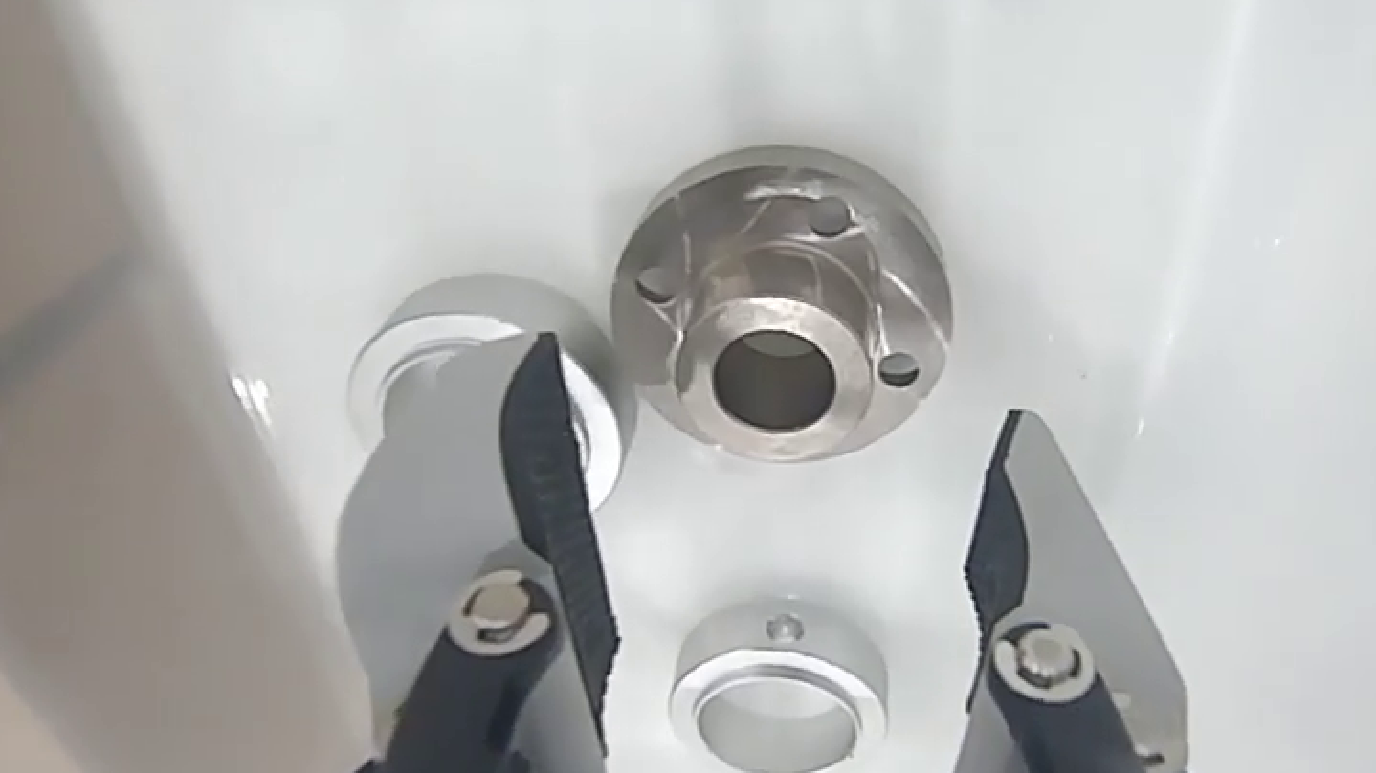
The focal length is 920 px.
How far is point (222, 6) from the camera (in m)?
0.134
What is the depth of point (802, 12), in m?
0.130
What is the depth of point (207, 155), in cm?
14.8
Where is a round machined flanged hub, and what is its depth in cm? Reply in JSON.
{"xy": [783, 301], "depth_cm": 12.9}
